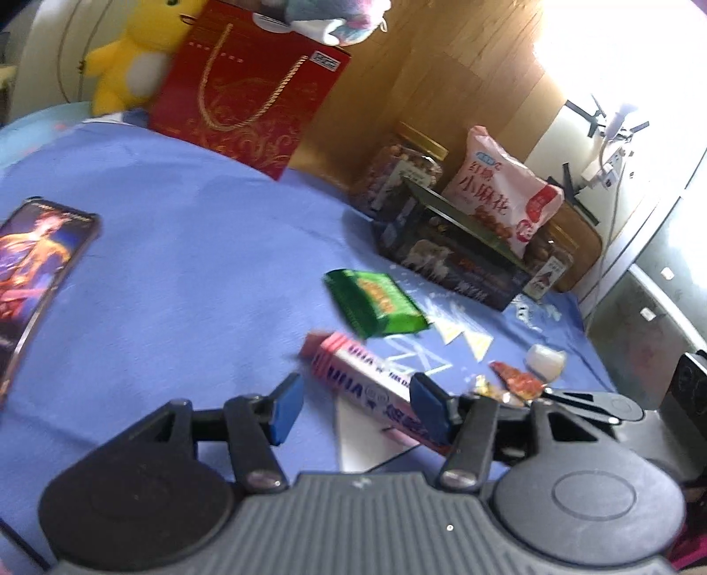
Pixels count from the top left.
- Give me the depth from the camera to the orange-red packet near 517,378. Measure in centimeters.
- 31.3 cm.
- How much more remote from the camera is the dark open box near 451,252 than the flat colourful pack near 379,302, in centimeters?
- 11.4 cm.
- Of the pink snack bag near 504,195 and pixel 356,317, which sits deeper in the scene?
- The pink snack bag near 504,195.
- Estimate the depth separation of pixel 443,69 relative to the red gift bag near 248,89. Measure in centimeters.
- 11.1 cm.
